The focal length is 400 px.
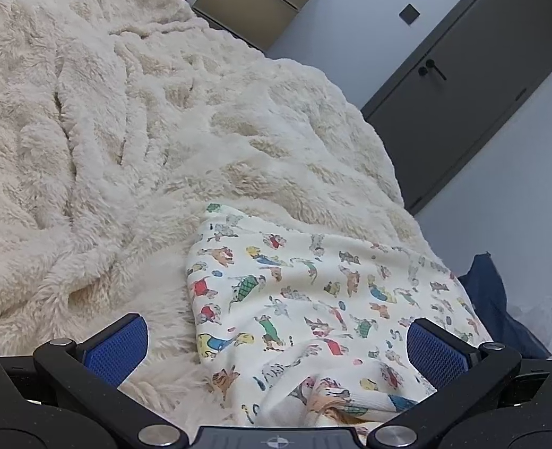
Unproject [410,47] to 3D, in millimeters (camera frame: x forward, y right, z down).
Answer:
(2031, 760, -1006)

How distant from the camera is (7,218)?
0.986 feet

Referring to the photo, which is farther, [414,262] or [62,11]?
[62,11]

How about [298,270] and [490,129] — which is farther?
[490,129]

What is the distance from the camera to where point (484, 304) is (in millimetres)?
1377

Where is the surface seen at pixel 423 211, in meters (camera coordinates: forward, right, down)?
(2.650, 1.021, -0.089)

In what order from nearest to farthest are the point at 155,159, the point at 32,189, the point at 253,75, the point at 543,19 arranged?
the point at 32,189 → the point at 155,159 → the point at 253,75 → the point at 543,19

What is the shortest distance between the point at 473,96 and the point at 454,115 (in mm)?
180

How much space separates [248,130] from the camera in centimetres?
59.3

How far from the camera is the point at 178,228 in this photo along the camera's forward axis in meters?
0.367

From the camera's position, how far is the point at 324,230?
0.429m

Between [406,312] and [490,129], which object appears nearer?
[406,312]

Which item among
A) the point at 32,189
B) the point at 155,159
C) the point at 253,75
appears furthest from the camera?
the point at 253,75

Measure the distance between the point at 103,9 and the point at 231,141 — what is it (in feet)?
1.876

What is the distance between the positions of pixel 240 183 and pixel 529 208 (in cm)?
209.1

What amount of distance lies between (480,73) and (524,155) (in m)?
0.572

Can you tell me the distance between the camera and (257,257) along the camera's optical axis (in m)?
0.293

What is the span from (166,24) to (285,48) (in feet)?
3.756

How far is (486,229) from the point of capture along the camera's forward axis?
84.06 inches

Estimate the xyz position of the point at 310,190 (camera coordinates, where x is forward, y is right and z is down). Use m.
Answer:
(0.463, 0.040, -0.039)

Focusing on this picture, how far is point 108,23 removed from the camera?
741mm

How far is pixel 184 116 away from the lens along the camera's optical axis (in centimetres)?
61.6

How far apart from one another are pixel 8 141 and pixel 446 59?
90.49 inches
